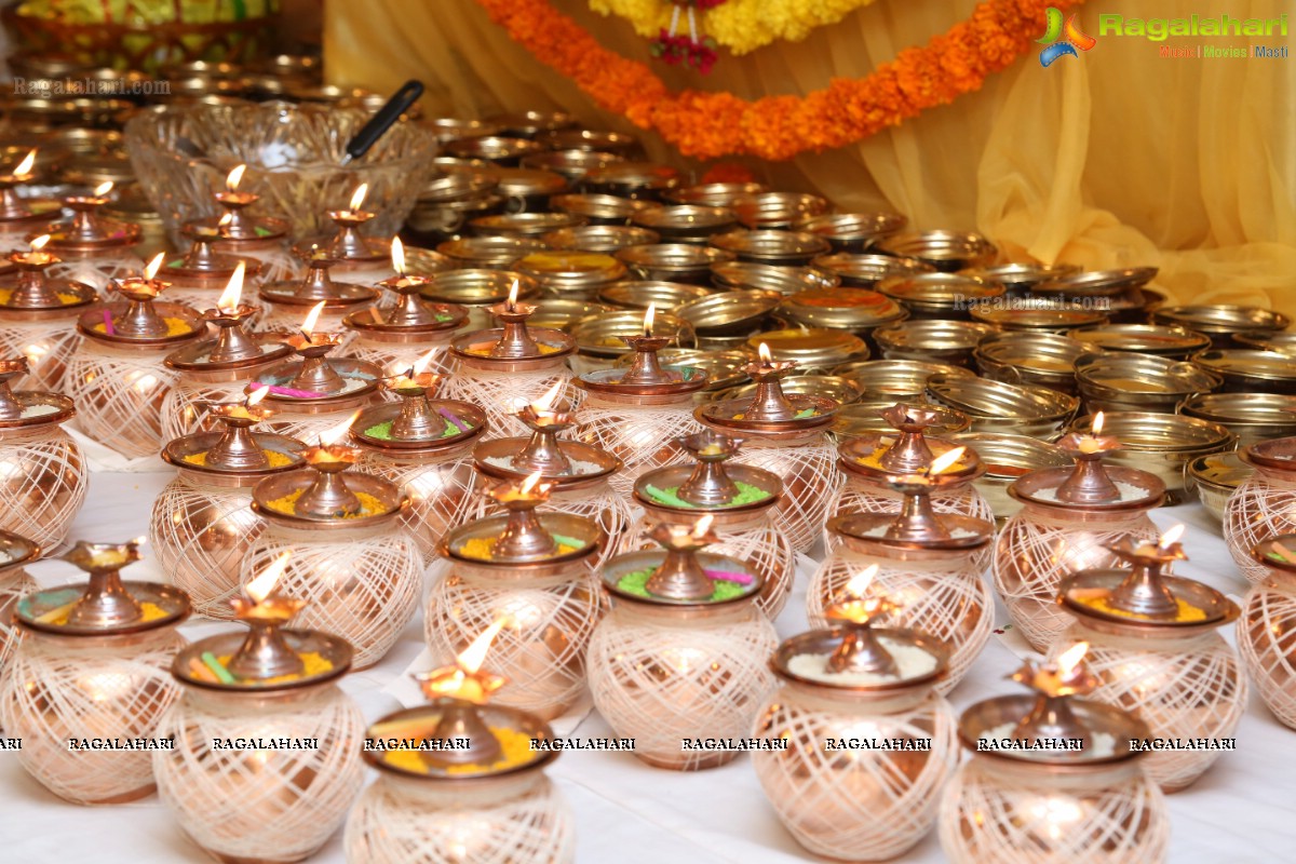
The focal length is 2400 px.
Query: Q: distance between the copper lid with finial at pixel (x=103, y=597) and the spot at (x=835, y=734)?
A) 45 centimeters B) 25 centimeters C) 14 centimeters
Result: A
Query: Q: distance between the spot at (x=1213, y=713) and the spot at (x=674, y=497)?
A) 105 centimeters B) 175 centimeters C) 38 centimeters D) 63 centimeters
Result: C
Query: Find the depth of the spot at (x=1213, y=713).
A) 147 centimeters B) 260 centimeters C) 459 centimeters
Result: A
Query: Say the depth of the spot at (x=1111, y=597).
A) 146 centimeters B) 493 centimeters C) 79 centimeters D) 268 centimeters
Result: A
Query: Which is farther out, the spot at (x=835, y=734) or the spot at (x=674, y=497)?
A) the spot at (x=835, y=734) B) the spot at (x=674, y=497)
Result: B
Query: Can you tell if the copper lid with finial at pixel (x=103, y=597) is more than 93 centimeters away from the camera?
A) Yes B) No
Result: A
